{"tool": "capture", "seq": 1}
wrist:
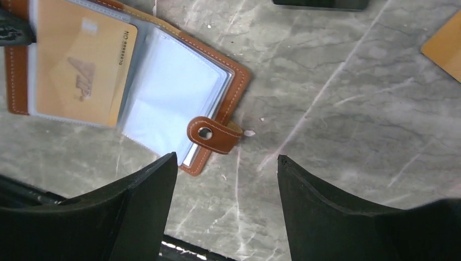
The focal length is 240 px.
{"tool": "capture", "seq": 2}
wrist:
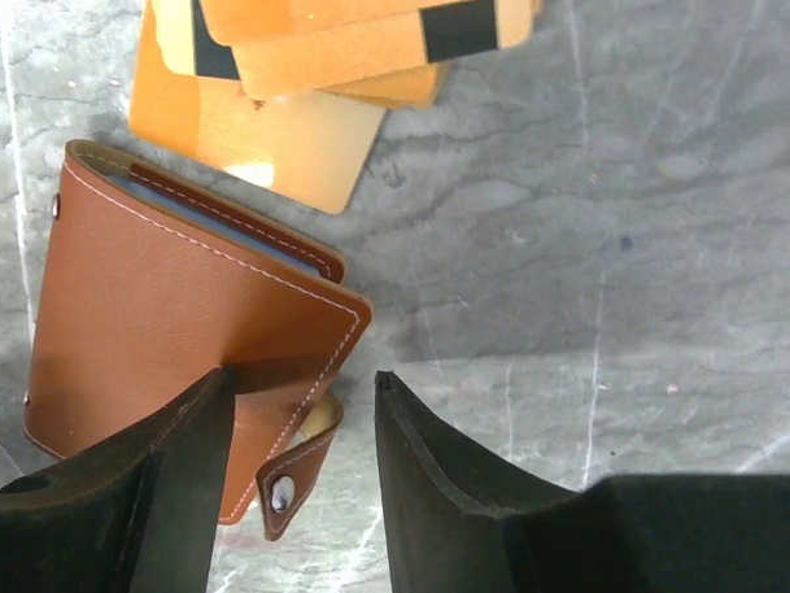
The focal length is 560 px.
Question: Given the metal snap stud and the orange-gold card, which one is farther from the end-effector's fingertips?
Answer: orange-gold card

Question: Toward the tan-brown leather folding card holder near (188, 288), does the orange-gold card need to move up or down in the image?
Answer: down

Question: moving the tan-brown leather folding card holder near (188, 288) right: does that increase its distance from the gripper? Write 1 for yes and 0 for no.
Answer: 0

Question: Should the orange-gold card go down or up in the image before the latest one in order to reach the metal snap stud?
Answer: down

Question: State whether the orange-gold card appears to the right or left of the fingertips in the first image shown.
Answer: left

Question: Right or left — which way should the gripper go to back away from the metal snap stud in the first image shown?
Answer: right

